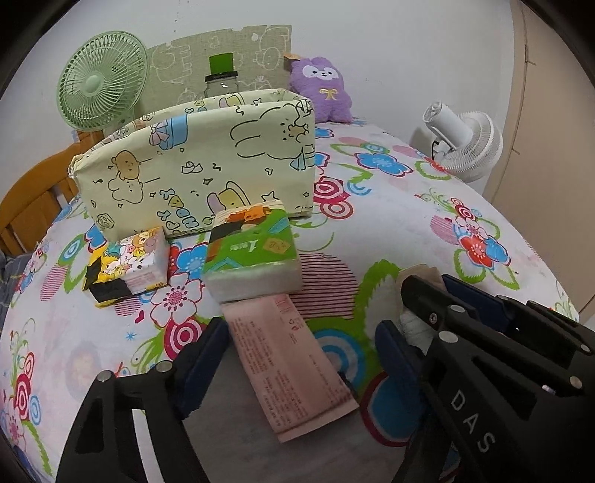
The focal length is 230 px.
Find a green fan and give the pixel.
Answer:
(100, 82)

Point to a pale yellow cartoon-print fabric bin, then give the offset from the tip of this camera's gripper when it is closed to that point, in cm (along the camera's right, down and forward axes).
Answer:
(193, 160), offset (-7.1, -10.2, 0.2)

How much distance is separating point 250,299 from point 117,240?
0.466 feet

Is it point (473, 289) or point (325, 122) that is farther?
point (325, 122)

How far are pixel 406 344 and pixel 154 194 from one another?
182 millimetres

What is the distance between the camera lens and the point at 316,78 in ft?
1.339

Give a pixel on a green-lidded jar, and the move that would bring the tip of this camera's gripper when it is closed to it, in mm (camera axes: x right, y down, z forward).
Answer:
(221,78), offset (-159, -404, 206)

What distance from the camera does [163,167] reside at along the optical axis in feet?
0.422

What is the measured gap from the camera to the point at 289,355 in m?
0.103

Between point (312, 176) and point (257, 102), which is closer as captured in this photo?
point (312, 176)

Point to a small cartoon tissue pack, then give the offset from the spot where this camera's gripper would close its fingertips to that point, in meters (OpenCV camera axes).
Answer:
(130, 264), offset (-0.115, -0.032, -0.006)

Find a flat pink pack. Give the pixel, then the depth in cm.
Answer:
[294,372], 9.7 cm

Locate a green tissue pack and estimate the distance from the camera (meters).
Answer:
(253, 253), 0.121 meters

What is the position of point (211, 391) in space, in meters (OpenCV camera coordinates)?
(-0.045, 0.067, 0.097)

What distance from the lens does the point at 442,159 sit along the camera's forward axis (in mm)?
592

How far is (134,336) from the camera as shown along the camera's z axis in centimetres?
11.4

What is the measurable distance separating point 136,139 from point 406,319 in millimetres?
197

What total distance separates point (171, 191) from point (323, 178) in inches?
6.36

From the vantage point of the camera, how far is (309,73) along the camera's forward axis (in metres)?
0.409

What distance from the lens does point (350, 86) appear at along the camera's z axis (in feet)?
1.709

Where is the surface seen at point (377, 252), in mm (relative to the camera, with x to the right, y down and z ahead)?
(58, -6, 164)

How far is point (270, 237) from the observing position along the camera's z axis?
0.421 feet

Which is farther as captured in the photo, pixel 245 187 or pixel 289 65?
pixel 289 65
